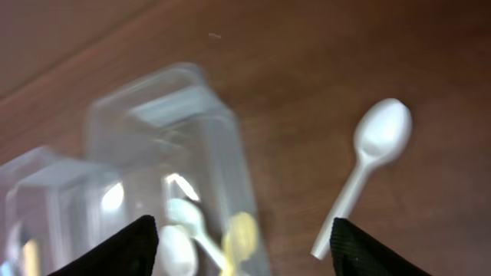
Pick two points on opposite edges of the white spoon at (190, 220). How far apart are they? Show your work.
Real size ~ 8.5 cm
Edges: (169, 200), (221, 250)
Apparent size = sqrt((221 - 169)**2 + (250 - 200)**2) = 72 px
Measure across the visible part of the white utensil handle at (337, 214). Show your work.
Real size ~ 10.2 cm
Edges: (314, 256), (365, 167)
Apparent size = sqrt((365 - 314)**2 + (256 - 167)**2) = 103 px
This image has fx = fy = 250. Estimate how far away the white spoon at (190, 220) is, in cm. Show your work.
Distance from the camera = focal length * real size / apparent size = 250 * 8.5 / 72 = 29.5 cm
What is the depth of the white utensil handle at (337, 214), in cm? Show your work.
Distance from the camera = focal length * real size / apparent size = 250 * 10.2 / 103 = 24.8 cm
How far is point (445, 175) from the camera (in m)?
0.22
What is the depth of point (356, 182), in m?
0.25
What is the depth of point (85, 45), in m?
0.42
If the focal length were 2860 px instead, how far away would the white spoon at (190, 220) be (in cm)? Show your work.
Distance from the camera = focal length * real size / apparent size = 2860 * 8.5 / 72 = 337.6 cm
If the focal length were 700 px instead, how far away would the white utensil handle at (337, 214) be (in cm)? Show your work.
Distance from the camera = focal length * real size / apparent size = 700 * 10.2 / 103 = 69.3 cm
